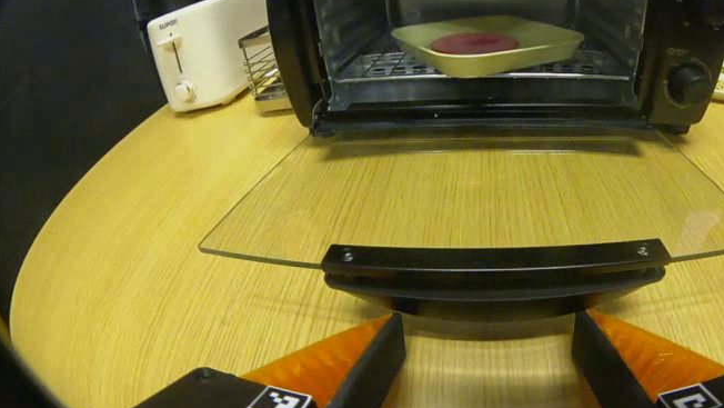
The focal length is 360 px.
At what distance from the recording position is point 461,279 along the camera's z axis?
0.123 m

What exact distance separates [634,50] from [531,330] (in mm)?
226

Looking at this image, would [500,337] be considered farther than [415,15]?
No

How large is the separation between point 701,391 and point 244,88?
1.704 feet

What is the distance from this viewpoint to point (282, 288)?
0.198 meters

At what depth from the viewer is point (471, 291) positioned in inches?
4.87

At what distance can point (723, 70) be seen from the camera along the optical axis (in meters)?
0.250

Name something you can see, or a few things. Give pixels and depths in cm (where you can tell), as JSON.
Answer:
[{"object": "wire rack", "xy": [262, 69]}, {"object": "black electric oven", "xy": [690, 30], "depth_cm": 12.7}, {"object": "white toaster", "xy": [201, 47], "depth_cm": 36.6}]

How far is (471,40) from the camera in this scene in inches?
10.39

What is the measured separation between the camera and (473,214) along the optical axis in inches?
7.99

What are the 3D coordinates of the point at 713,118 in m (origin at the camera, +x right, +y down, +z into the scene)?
(0.326, -0.089, 0.203)

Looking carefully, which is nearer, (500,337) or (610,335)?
(610,335)

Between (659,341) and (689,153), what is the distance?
0.205 m

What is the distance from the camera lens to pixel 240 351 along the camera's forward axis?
0.171 m

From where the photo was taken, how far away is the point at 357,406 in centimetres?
9.8

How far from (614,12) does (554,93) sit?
0.373 ft

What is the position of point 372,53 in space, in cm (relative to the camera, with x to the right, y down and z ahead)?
(0.1, -15.8, 31.0)

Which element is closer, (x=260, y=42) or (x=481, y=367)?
(x=481, y=367)
